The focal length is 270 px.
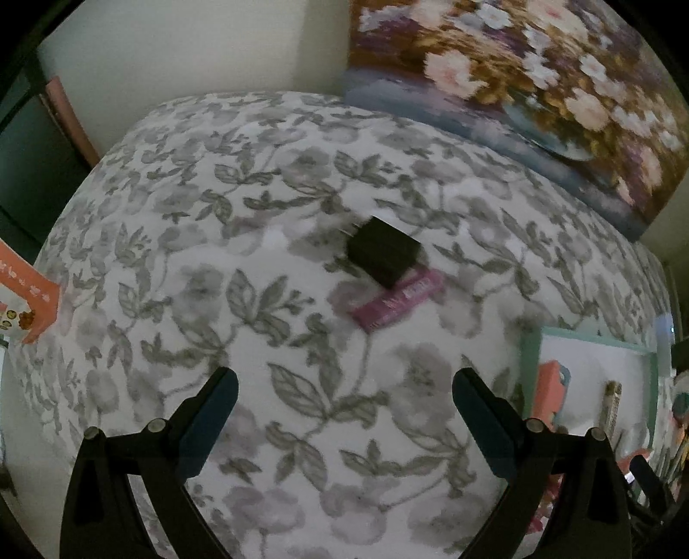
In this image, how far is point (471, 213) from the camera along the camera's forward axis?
0.254 metres

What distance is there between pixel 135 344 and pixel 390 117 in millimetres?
433

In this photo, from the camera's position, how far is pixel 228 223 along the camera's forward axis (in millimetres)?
248

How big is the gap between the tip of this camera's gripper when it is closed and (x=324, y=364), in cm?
7.2

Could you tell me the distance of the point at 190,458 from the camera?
62 mm

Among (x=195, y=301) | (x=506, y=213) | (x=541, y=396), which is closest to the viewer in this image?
(x=541, y=396)

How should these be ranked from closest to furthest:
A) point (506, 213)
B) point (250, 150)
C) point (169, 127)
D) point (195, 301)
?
point (195, 301)
point (506, 213)
point (250, 150)
point (169, 127)

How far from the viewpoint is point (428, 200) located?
258 mm

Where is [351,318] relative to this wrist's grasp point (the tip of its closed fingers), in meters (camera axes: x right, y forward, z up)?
(0.007, 0.082, 0.016)

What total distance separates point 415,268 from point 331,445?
6.41 inches

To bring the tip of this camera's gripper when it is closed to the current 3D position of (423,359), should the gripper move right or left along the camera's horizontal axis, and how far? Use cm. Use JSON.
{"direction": "right", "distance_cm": 6.5}

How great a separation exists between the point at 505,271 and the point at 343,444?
21.6cm

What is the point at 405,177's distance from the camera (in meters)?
0.270

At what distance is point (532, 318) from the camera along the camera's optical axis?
0.685 feet

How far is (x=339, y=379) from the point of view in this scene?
0.195 m

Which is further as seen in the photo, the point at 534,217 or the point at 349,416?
the point at 534,217

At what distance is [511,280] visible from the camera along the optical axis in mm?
223

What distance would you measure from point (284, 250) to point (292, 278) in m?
0.030

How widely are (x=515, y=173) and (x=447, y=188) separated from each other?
137 mm

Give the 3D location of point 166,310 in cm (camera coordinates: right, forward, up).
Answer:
(-16.9, 21.3, -1.4)

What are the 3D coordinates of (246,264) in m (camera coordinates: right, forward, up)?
(-0.089, 0.230, 0.028)

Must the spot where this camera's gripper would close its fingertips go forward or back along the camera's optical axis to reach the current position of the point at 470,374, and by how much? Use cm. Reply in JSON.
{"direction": "back", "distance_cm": 3.4}

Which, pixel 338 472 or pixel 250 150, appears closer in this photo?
pixel 338 472

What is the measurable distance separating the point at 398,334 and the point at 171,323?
0.669 feet

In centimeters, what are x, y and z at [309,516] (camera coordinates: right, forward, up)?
(-2.6, 15.2, -17.2)

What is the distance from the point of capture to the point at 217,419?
83 millimetres

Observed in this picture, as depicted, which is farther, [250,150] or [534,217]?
[250,150]
